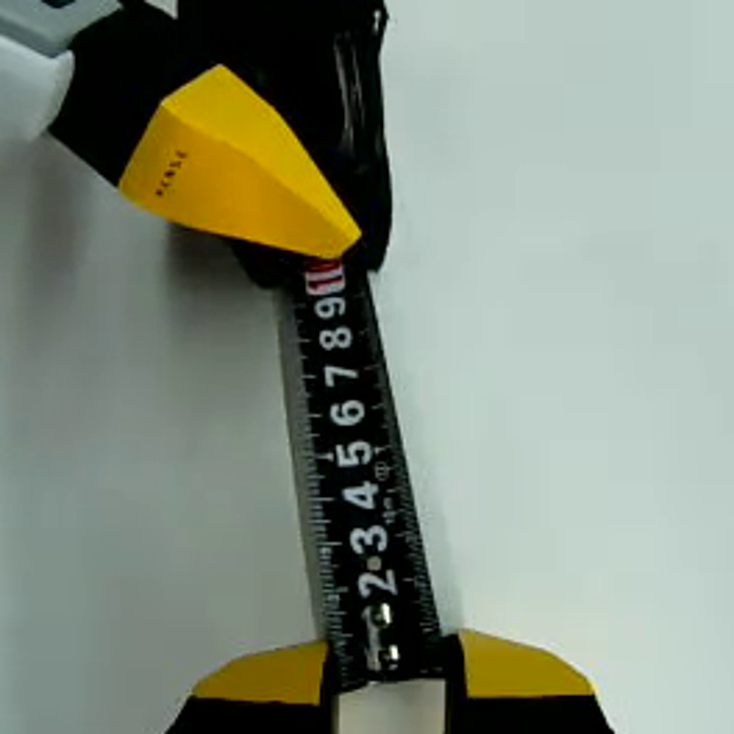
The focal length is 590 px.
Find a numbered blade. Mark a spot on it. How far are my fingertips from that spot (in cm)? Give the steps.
Where the fingertips would meet: at (411, 612), depth ≈ 12.5 cm
Numbered blade: at (365, 543), depth ≈ 11.3 cm
Ahead = object depth - fingertip depth = 11.3 - 12.5 = -1.2 cm
Right of the fingertips ≈ -1.0 cm
Down from the fingertips ≈ -2.2 cm
Total distance = √(ahead² + right² + down²) = √((-1.2)² + (-1.0)² + (-2.2)²) = 2.7 cm
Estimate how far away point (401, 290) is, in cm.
15.9
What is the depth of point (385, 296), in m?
0.16
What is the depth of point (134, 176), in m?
0.11
